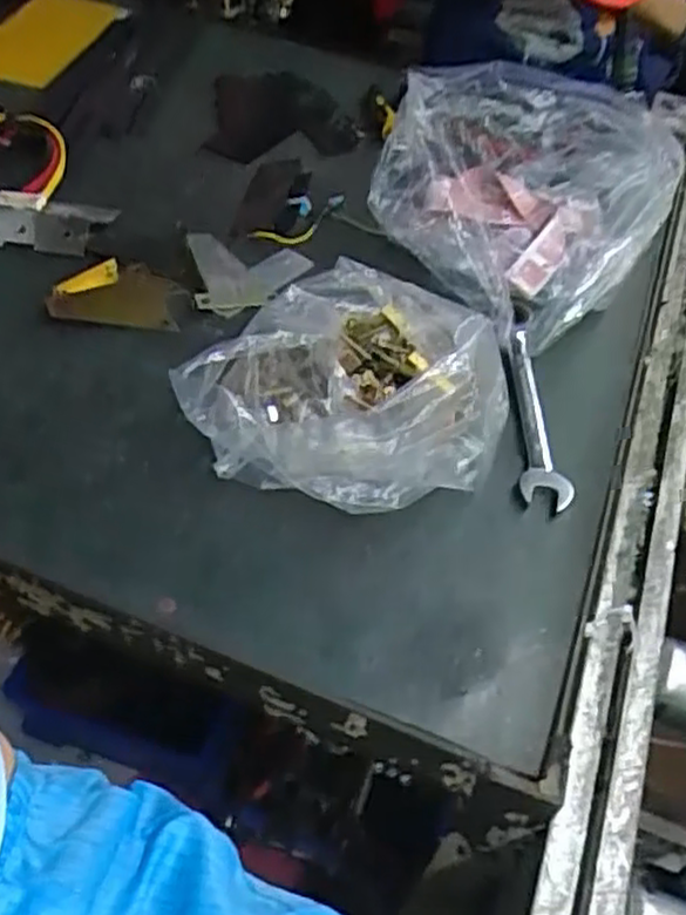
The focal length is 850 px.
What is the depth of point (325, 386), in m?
0.484
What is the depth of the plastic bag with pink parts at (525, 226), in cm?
63.9
